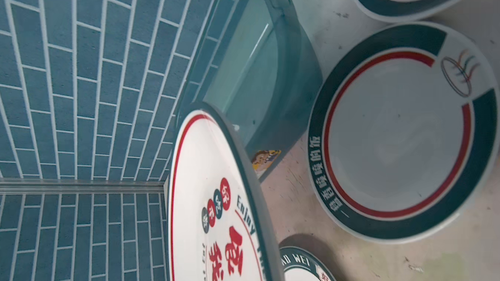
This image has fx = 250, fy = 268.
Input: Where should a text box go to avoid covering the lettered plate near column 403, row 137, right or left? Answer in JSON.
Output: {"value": "left"}
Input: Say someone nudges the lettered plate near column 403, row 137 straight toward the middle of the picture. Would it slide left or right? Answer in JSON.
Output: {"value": "left"}
